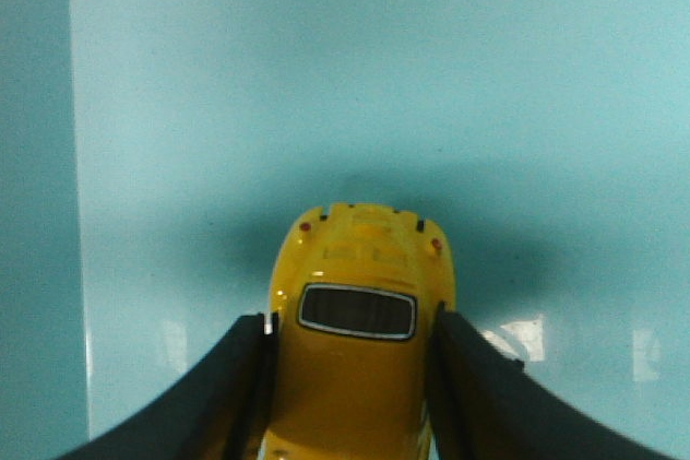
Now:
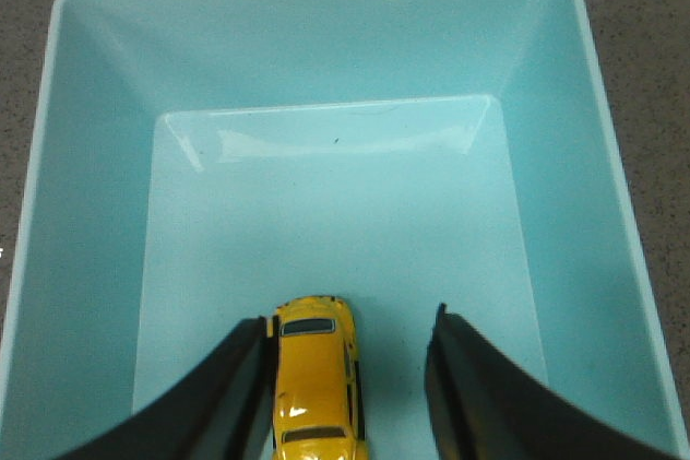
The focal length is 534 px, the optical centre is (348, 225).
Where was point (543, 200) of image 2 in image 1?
out of view
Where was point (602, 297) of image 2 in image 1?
out of view
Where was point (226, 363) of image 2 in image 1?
on the gripper
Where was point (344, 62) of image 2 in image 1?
out of view
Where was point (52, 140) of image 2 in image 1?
out of view
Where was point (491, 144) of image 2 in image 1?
out of view
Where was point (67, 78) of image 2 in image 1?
out of view
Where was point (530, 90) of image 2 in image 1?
out of view
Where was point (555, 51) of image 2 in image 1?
out of view
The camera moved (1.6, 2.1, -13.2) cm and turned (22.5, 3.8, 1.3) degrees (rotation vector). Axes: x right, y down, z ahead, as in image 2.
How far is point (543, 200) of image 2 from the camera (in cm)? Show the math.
Same point in image 1: out of view, so can't triangulate
Depth ≈ 28.1 cm
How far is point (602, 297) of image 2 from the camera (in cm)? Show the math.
Same point in image 1: out of view, so can't triangulate
Depth ≈ 22.6 cm
